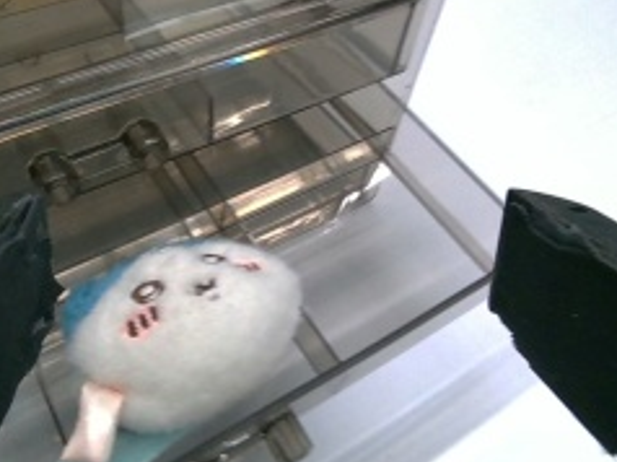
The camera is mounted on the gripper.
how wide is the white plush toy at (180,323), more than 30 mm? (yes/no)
yes

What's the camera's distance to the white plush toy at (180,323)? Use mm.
132 mm

